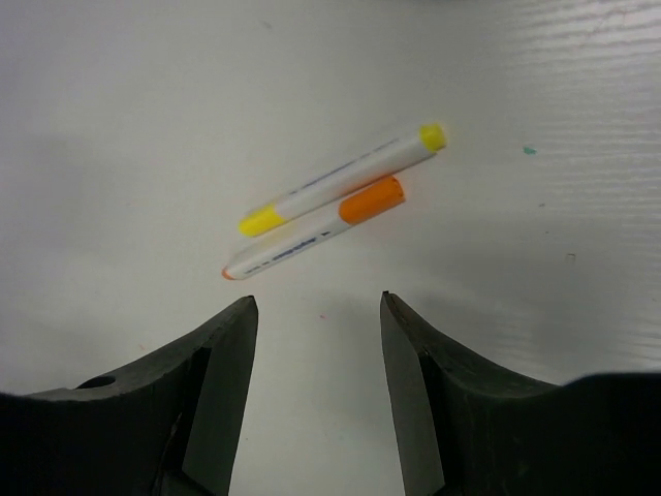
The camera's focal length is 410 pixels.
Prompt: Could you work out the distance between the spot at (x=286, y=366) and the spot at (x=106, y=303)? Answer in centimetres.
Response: ~18.8 cm.

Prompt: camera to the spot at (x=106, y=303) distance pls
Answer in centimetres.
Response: ~34.1 cm.

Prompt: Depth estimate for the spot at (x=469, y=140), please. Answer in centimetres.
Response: ~16.9 cm.

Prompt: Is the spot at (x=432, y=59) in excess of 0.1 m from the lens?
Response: Yes.

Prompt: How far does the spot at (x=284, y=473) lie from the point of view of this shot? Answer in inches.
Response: ~10.7 in.

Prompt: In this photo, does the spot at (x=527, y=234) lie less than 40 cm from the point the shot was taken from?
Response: Yes.

